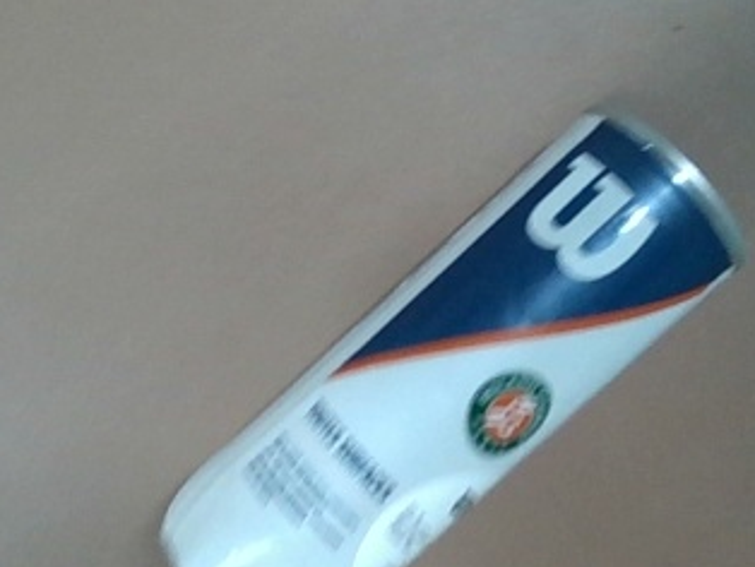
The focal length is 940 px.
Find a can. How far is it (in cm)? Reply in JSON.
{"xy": [611, 234], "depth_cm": 29.0}
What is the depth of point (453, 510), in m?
0.310
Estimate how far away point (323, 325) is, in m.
0.362
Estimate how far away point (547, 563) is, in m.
0.379
